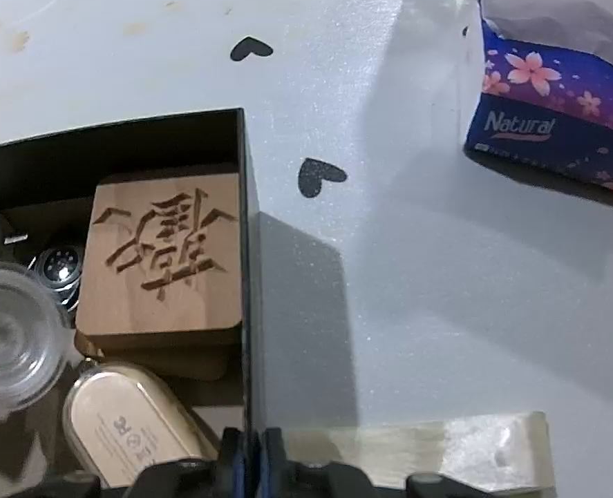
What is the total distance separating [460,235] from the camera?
0.794 ft

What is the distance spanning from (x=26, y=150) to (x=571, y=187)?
0.892 feet

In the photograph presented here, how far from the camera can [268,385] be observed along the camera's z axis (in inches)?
8.09

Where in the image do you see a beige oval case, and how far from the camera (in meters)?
[128,429], 0.156 meters

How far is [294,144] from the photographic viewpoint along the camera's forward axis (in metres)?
0.272

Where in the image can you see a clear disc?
(0, 343)

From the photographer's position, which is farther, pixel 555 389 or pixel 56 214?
pixel 56 214

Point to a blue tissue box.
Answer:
(577,112)

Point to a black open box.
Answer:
[249, 222]

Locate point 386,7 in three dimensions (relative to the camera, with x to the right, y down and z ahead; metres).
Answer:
(0.060, -0.175, 0.341)

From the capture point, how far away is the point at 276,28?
328 mm

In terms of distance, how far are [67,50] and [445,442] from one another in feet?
1.148

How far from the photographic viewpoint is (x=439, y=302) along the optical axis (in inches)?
8.83

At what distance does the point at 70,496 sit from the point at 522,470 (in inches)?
6.61

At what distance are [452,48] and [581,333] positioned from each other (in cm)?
20.1

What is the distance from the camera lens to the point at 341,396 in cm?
20.3

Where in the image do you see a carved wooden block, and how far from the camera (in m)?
(162,264), 0.187 m

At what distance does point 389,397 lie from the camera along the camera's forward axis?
203 mm

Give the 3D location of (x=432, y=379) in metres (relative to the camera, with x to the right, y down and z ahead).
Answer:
(0.054, 0.053, 0.206)

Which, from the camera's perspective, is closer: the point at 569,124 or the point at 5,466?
the point at 5,466

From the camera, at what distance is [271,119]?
0.926 ft

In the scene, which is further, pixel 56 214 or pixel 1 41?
pixel 1 41
